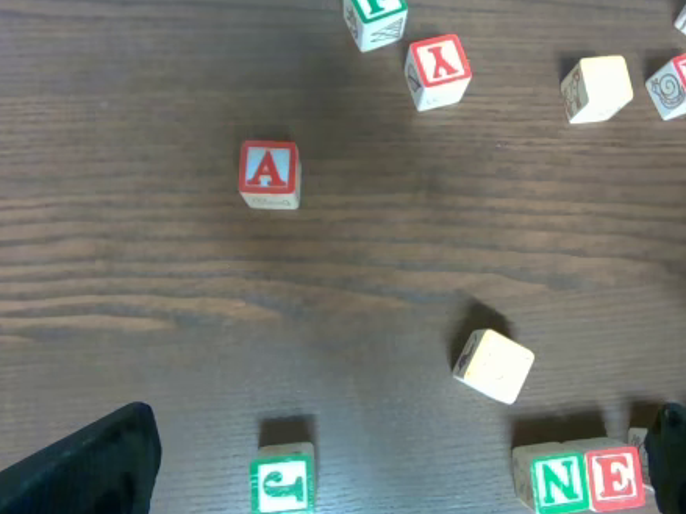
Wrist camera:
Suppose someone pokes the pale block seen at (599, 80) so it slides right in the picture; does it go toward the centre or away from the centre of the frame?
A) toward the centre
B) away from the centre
B
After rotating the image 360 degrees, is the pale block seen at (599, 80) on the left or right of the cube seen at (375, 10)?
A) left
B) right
B
